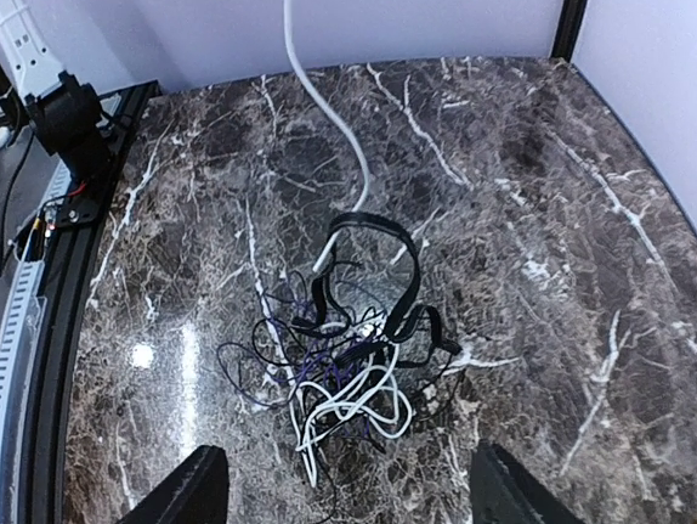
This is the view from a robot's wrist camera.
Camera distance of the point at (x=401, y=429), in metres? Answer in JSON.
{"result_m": 0.303}
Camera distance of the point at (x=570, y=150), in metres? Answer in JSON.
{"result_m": 0.466}
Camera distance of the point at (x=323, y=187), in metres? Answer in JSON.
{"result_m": 0.445}
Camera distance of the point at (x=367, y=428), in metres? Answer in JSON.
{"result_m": 0.305}
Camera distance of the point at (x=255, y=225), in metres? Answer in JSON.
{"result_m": 0.421}
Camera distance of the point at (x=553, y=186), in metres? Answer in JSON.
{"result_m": 0.432}
